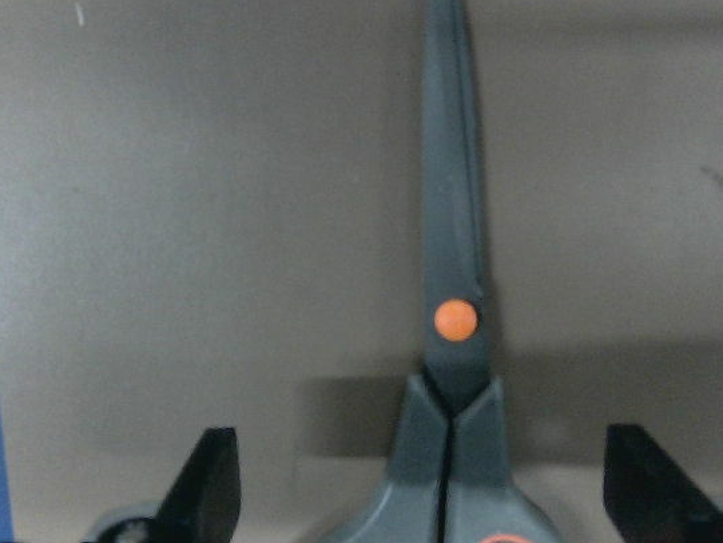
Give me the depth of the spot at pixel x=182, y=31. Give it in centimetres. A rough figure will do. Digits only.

15

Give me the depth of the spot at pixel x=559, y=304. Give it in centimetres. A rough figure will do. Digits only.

15

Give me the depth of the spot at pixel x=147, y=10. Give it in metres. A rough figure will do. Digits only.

0.15

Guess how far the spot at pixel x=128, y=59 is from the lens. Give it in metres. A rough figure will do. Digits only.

0.16

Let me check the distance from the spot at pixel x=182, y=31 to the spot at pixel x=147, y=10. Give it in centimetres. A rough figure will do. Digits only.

1

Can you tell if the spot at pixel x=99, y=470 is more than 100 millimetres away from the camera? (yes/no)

yes

